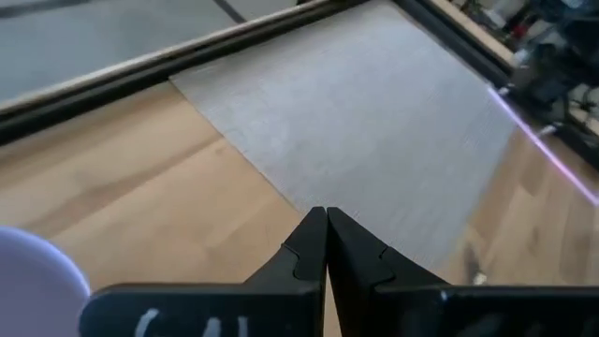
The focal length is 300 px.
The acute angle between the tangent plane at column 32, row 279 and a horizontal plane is 44°.
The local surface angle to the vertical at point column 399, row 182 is 90°.
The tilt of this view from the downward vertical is 35°.
